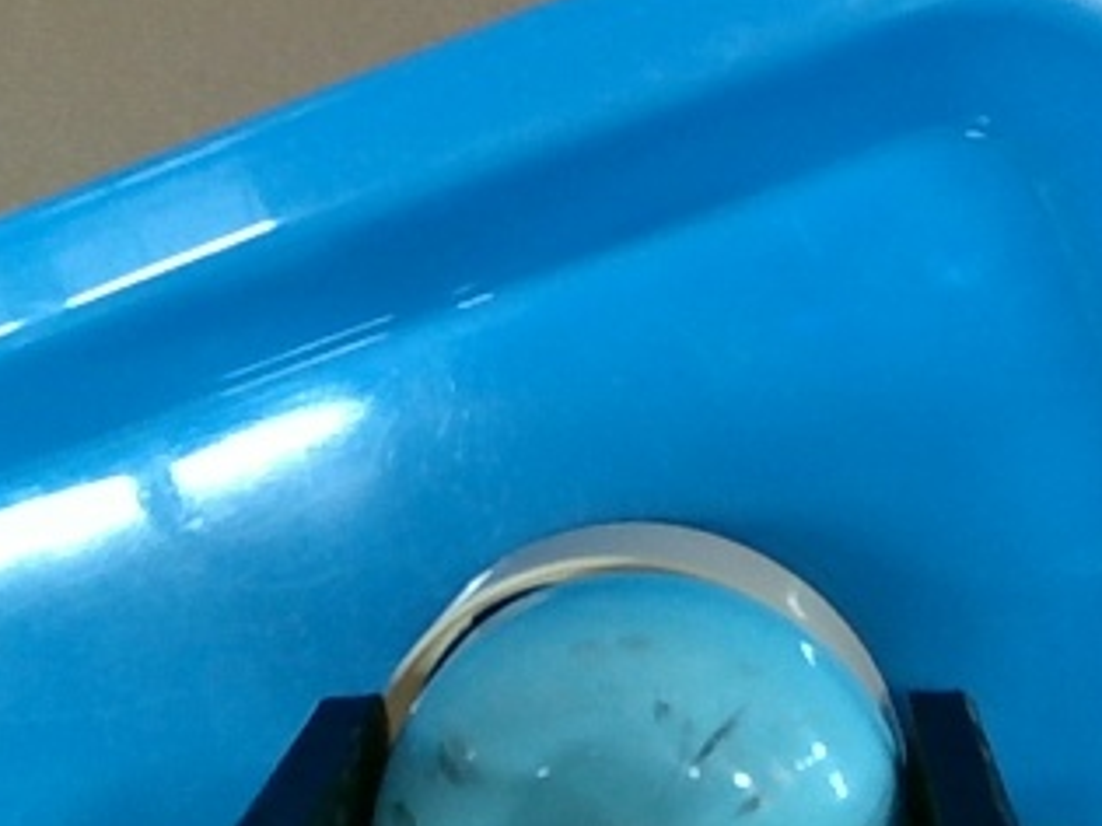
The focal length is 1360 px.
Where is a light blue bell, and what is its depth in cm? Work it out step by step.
Pixel: (655, 764)
Edges: (376, 806), (904, 806)
Size in pixels = 904 - 376 = 528 px
Real size ~ 5.3 cm
Depth = focal length * real size / size in pixels = 1360 * 5.3 / 528 = 13.7 cm
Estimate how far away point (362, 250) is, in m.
0.143
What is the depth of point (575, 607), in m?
0.140
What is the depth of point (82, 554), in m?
0.171
